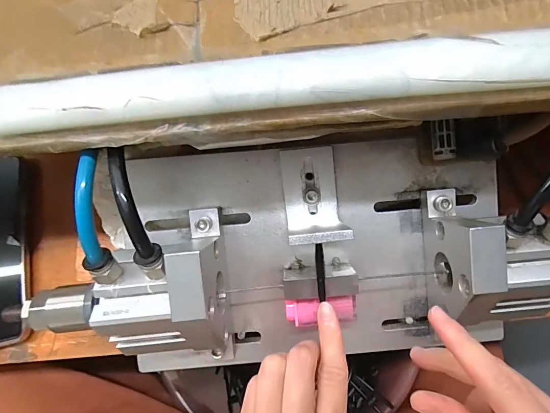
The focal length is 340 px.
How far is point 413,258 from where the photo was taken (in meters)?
0.25

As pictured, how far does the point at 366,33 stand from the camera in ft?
0.57

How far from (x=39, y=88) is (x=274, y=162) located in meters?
0.14

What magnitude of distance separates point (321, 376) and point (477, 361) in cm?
8.5

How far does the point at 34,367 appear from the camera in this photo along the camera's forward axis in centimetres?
36.6

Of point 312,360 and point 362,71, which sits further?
point 312,360

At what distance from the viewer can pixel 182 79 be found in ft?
0.54

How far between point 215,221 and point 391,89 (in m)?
0.14

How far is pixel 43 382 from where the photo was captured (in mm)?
365

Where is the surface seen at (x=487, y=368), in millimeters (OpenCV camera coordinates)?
(97, 73, 148)

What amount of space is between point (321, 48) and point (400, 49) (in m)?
0.04

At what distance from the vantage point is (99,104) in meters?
0.17

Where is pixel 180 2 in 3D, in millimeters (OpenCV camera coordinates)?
(-52, -113, 192)

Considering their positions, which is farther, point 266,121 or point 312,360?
point 312,360

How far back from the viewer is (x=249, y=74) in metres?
0.16

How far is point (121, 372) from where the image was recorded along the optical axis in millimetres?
394

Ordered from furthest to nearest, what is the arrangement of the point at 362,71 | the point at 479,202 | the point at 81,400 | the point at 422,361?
the point at 81,400
the point at 479,202
the point at 422,361
the point at 362,71

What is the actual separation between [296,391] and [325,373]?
0.072ft

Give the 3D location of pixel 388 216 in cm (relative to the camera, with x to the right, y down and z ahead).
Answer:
(8.5, 0.8, 24.7)

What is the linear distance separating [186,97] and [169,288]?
0.10 m

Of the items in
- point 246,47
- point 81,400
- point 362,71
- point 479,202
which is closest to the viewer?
point 362,71

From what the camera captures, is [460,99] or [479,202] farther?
[479,202]

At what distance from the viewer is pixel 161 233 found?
252 millimetres
